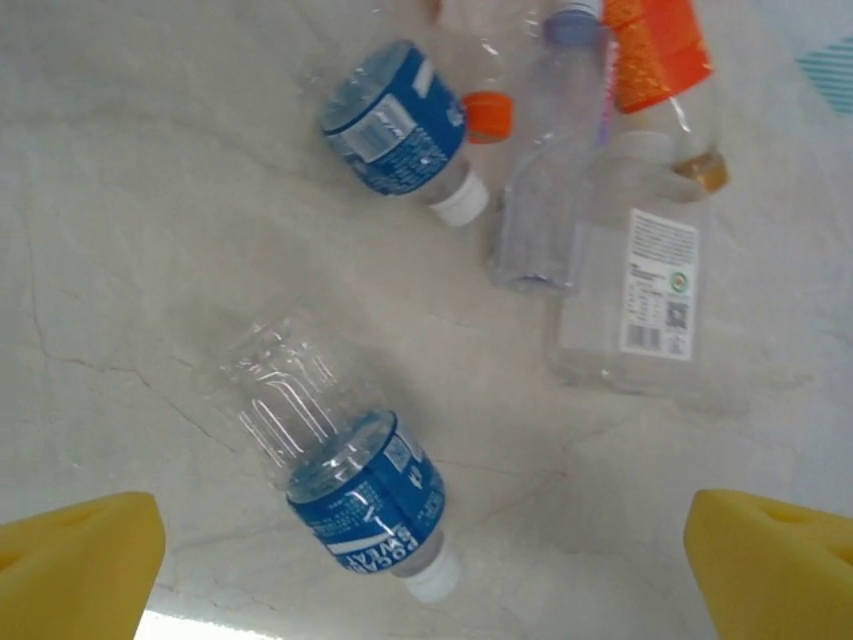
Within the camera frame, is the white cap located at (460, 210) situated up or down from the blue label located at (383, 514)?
up

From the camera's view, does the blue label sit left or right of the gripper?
left

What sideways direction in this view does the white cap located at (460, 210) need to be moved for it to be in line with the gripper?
left

